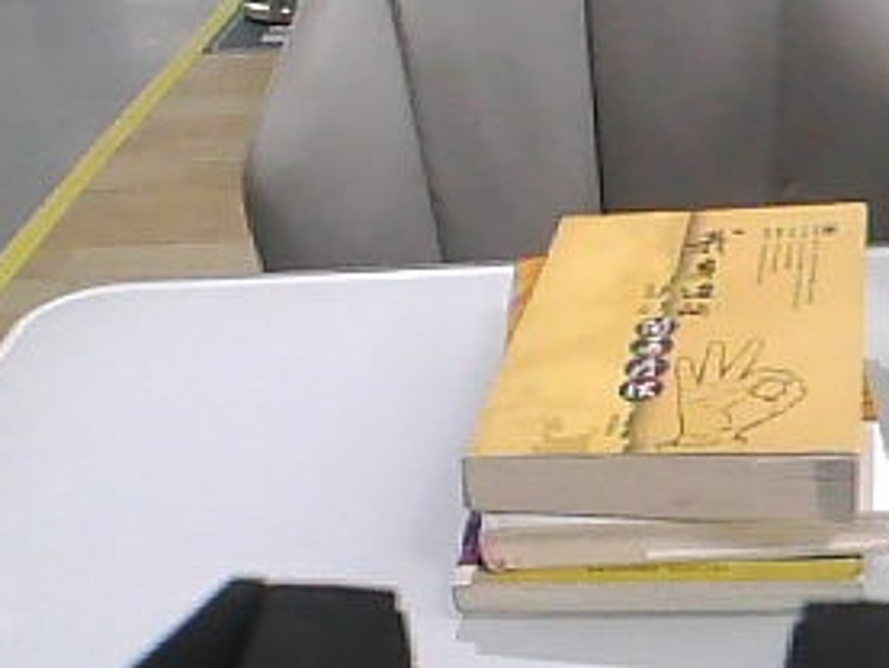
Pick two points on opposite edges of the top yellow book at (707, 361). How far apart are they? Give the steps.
True size ≈ 14.3 cm
Edges: (505, 361), (861, 361)
Size in pixels = 861 - 505 = 356 px
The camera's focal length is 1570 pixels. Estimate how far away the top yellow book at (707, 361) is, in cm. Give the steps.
Depth = focal length × true size / size in pixels = 1570 × 14.3 / 356 = 63.1 cm
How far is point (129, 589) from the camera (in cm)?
62.7
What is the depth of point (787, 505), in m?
0.57
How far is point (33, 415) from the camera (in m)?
0.75
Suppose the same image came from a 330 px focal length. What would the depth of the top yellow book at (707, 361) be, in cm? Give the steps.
Depth = focal length × true size / size in pixels = 330 × 14.3 / 356 = 13.3 cm
